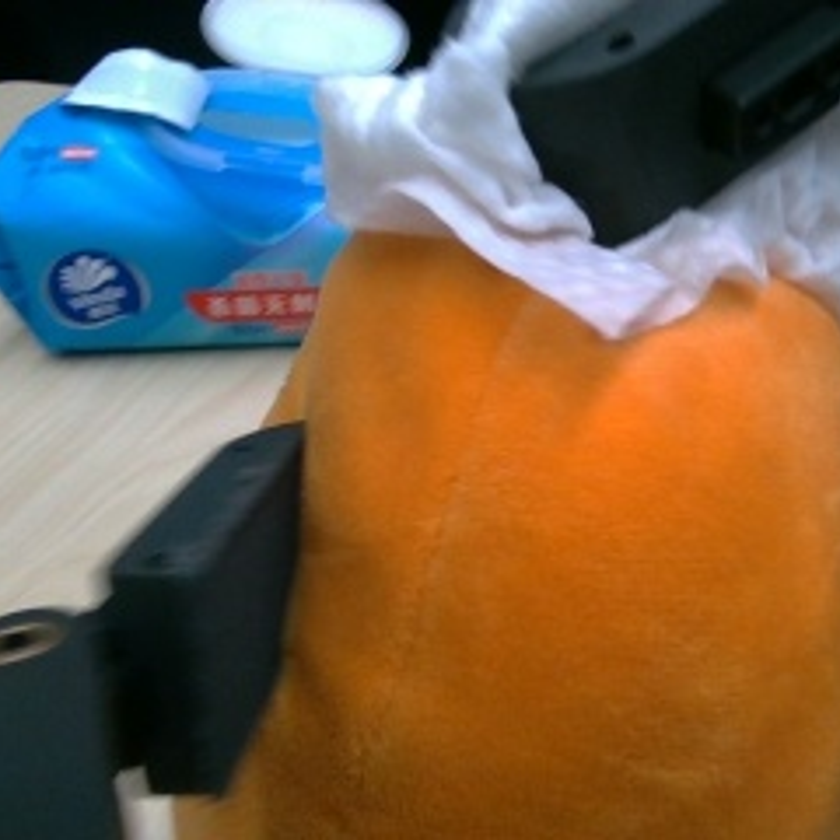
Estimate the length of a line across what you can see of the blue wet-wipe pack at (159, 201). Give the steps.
Actual size ≈ 8.1 cm
Opposite edges: (157, 118), (165, 345)
Apparent size = sqrt((165 - 157)^2 + (345 - 118)^2) = 227 px
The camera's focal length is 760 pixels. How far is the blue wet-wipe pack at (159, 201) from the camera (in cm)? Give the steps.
Distance = focal length * actual size / apparent size = 760 * 8.1 / 227 = 27.1 cm
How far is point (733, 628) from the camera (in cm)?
7.0
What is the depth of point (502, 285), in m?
0.075
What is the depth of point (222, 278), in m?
0.262
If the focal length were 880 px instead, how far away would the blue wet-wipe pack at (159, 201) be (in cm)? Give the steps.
Distance = focal length * actual size / apparent size = 880 * 8.1 / 227 = 31.4 cm
